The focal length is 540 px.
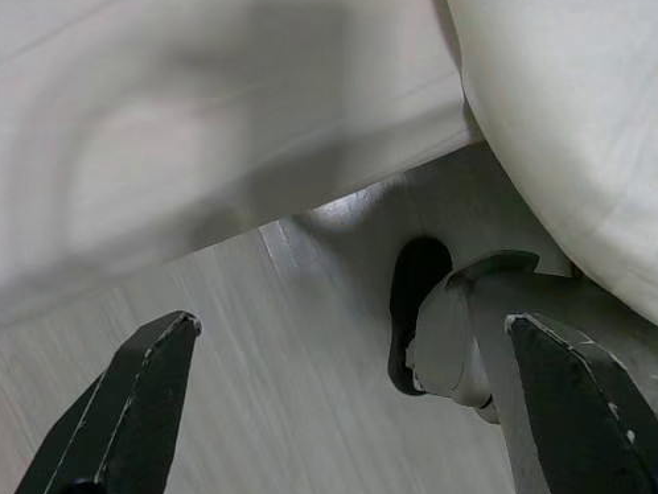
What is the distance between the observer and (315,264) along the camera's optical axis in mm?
639

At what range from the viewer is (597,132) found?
152 mm

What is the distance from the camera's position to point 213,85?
18.6 centimetres

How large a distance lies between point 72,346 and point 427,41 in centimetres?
61.8

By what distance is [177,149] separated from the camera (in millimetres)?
190

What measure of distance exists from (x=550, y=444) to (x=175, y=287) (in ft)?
1.932

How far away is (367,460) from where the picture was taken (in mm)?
681

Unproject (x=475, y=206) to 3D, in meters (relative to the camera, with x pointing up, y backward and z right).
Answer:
(0.048, -0.634, 0.170)

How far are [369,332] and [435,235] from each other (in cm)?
14.1

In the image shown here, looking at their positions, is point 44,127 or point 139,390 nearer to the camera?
point 139,390

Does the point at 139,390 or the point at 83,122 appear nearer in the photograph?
the point at 139,390

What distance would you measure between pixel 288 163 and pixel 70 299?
0.107 meters

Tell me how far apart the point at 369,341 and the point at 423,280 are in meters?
0.109

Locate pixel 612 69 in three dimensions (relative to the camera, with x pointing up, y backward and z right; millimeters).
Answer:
(49, -148, 77)

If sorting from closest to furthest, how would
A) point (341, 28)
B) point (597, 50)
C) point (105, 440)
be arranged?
point (105, 440)
point (597, 50)
point (341, 28)

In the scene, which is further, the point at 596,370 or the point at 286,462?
the point at 286,462

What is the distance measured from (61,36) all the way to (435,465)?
2.144 ft

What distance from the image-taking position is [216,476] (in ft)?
2.229

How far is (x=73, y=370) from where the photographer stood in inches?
26.00

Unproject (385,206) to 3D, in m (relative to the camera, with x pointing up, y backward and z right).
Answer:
(0.048, -0.631, 0.065)

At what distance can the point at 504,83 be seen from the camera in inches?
6.04

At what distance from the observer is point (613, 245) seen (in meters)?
0.163

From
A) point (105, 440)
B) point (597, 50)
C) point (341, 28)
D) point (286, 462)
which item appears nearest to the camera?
point (105, 440)
